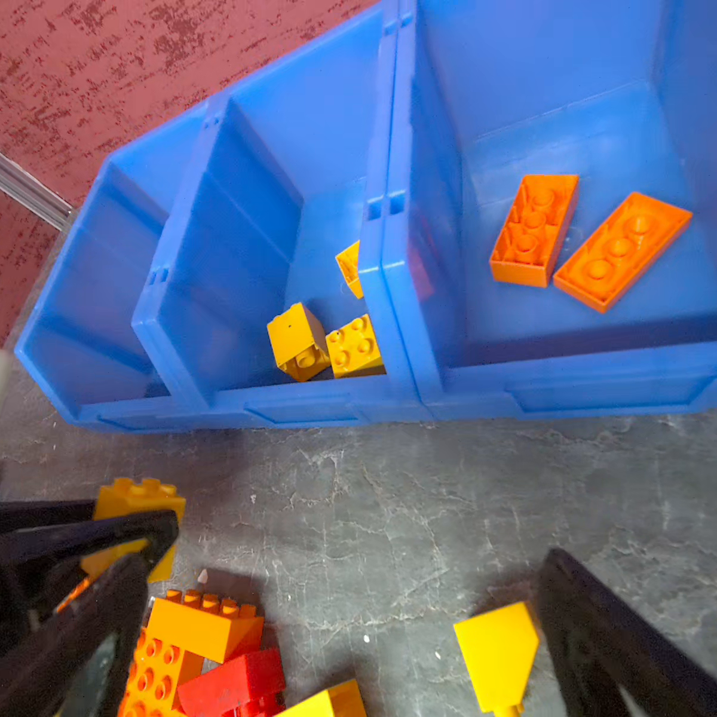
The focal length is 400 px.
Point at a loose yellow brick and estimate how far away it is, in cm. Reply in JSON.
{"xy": [496, 652], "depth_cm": 16.3}
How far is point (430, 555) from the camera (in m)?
0.219
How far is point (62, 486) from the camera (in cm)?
40.1
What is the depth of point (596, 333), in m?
0.221
